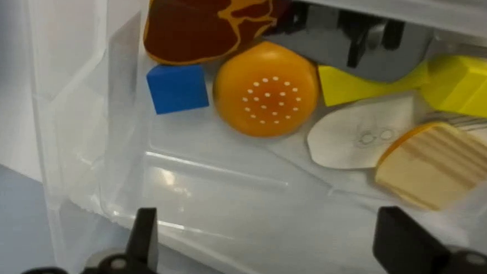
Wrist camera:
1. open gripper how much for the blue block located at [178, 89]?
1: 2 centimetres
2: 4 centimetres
2: 4 centimetres
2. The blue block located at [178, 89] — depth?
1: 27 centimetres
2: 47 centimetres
1: 27 centimetres
